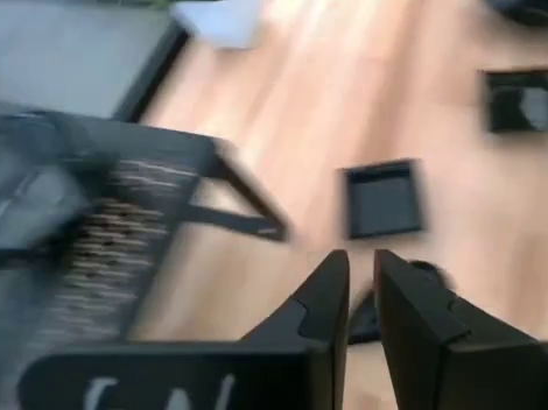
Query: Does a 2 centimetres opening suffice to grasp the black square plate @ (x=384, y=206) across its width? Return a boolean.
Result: False
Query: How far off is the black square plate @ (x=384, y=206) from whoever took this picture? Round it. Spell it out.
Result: Twenty-nine centimetres.
